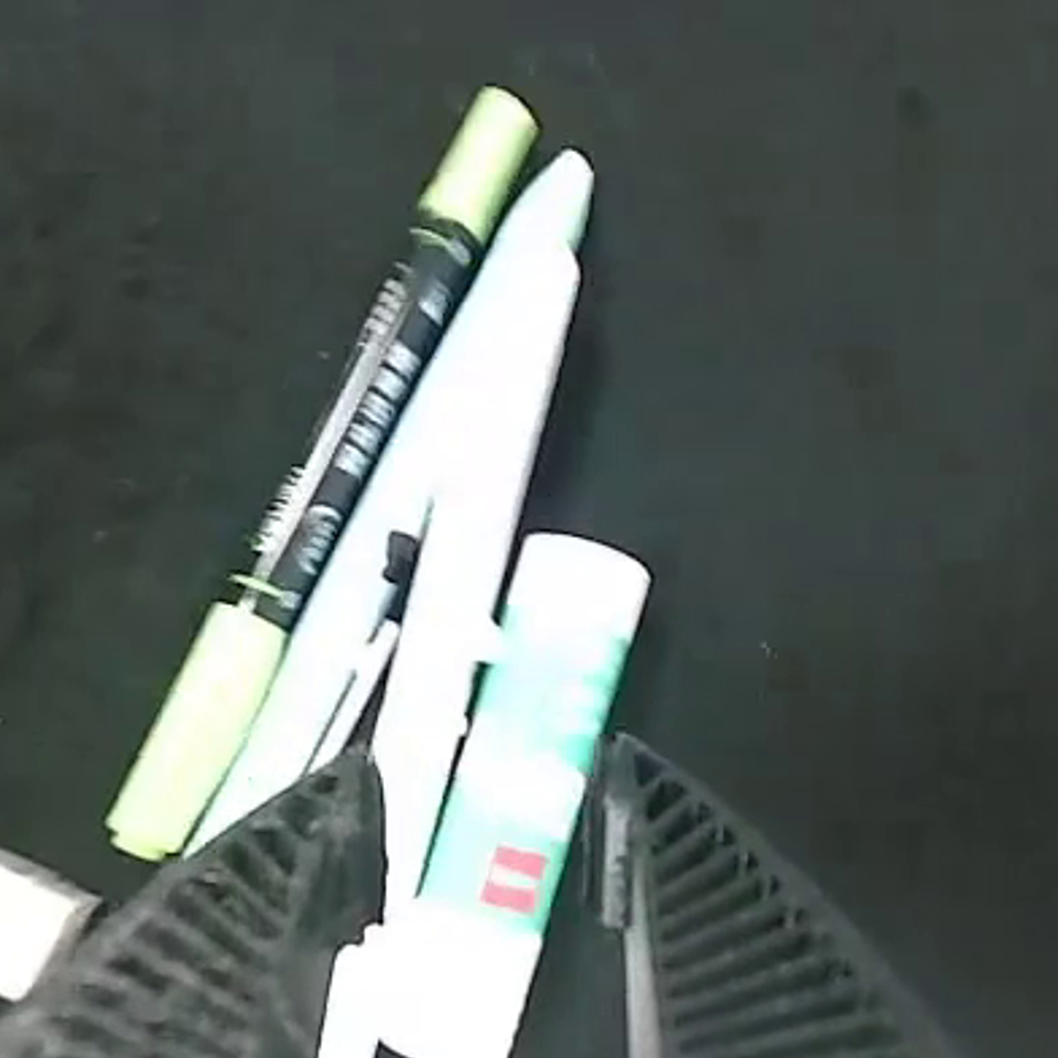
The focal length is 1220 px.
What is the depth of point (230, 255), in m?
0.211
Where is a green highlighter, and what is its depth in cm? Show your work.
Pixel: (217, 694)
Edges: (137, 854), (515, 98)
Apparent size = √((515 − 137)² + (854 − 98)²) = 845 px
Physical size ≈ 13.8 cm
Depth = focal length × physical size ÷ apparent size = 1220 × 13.8 ÷ 845 = 19.9 cm
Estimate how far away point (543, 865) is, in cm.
18.1
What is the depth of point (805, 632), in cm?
20.2
